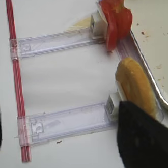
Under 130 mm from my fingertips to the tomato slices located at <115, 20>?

No

